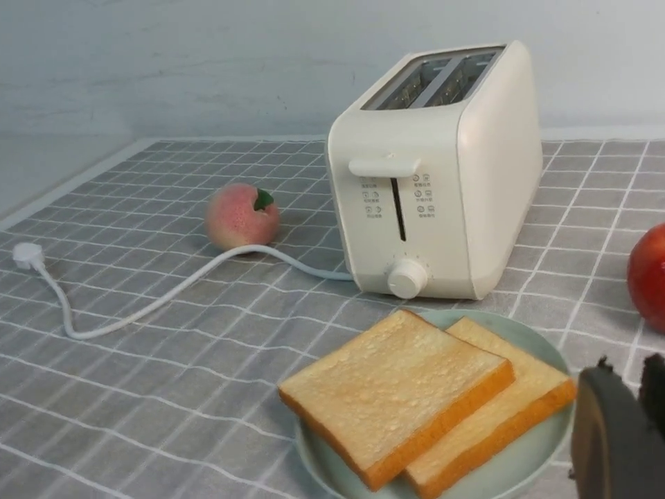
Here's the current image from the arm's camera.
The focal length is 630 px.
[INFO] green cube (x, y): can't see any green cube
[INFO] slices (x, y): (395,385)
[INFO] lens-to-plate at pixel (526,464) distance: 0.369 m
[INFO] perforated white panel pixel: not in the image
